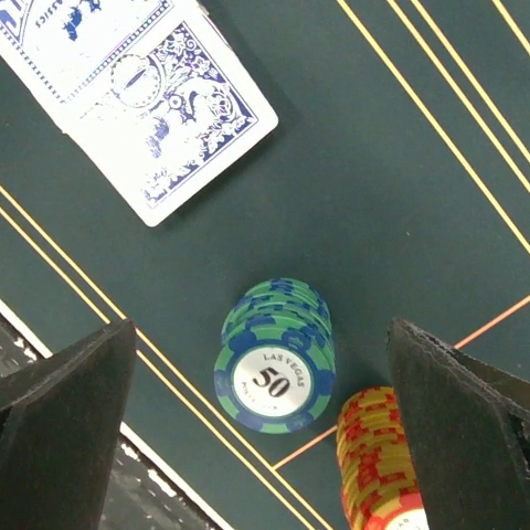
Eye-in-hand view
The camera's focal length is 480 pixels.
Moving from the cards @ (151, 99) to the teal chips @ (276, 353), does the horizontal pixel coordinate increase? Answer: yes
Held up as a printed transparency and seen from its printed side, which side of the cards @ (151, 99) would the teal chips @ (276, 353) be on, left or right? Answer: right
